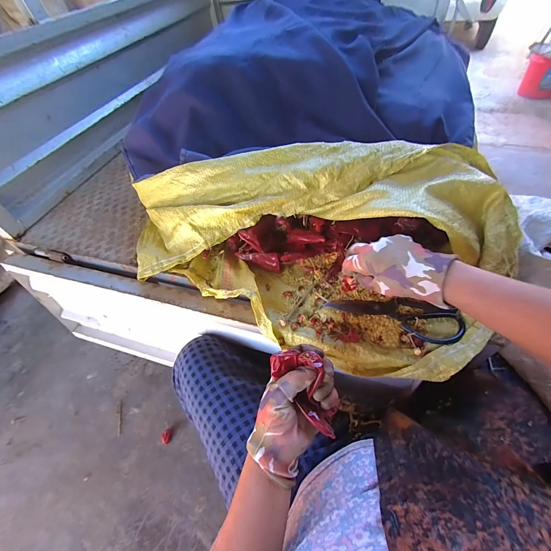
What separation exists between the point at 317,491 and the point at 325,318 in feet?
0.716

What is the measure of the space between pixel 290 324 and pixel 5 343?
1.695 m

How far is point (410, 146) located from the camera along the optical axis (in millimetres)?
445

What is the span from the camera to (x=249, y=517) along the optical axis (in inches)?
10.73

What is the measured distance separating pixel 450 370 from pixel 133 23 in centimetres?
123.5

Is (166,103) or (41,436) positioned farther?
(41,436)

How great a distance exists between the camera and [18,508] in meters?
0.843

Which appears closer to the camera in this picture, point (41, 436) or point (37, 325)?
point (41, 436)

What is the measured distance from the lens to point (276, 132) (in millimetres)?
540

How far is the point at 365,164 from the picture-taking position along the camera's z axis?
433 millimetres

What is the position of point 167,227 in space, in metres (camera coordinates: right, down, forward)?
(-0.203, -0.090, 0.511)

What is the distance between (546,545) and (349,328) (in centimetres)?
26.1

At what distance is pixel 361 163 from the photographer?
43.3 cm

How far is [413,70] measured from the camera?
0.545 meters

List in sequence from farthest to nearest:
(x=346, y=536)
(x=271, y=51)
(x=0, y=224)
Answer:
(x=0, y=224) > (x=271, y=51) > (x=346, y=536)

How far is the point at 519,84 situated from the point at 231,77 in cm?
234.3

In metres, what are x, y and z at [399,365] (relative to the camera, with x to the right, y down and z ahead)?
(0.176, 0.127, 0.387)

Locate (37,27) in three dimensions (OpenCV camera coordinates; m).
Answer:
(-0.539, -0.561, 0.618)

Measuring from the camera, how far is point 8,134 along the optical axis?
2.087ft

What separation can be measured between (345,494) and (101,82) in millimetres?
1120

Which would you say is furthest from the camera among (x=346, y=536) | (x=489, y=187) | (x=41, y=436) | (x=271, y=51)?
(x=41, y=436)

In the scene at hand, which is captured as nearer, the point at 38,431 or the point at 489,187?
the point at 489,187

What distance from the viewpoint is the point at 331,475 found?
12.72 inches
